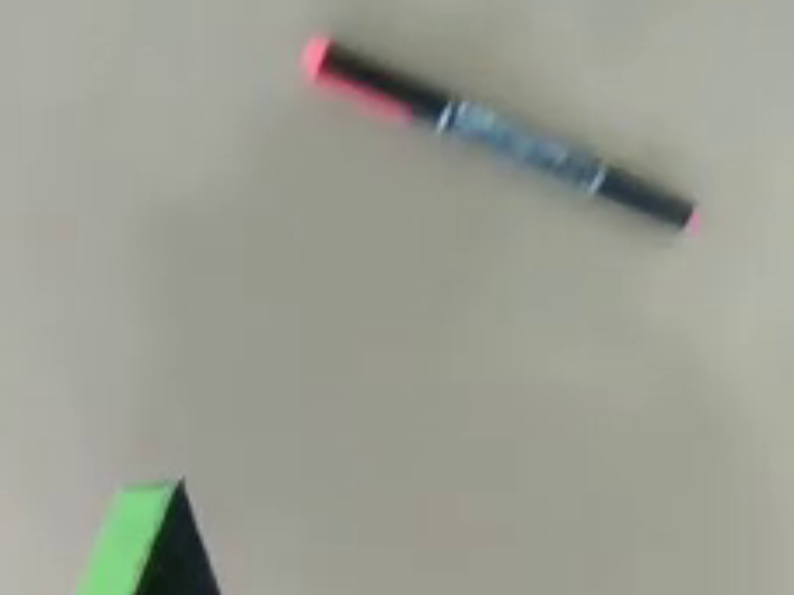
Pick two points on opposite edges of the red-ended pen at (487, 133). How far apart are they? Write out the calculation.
True span ≈ 13.4 cm
Edge pixels: (307, 55), (692, 222)
Apparent span = √((692 - 307)² + (222 - 55)²) = 420 px
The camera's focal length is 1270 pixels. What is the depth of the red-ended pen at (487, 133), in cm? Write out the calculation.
Distance from the camera = focal length · true span / apparent span = 1270 · 13.4 / 420 = 40.5 cm
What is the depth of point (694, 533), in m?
0.419
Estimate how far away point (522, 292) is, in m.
0.411
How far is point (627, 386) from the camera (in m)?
0.415
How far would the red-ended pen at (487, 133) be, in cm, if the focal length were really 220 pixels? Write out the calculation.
Distance from the camera = focal length · true span / apparent span = 220 · 13.4 / 420 = 7.0 cm
